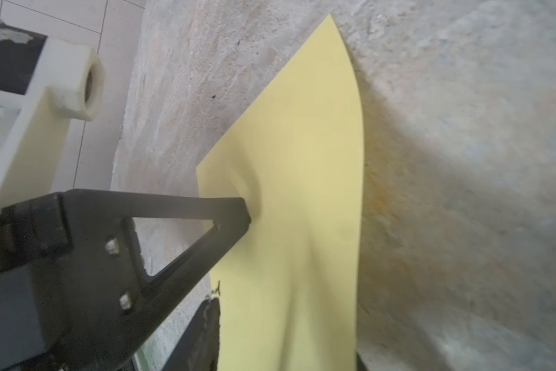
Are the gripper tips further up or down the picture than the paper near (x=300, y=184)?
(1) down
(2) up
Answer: (1)
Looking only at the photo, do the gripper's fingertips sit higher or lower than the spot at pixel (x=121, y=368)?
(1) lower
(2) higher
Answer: (2)
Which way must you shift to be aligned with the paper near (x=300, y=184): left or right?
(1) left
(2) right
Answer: (2)
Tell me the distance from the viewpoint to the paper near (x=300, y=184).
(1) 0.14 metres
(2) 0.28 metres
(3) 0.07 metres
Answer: (1)
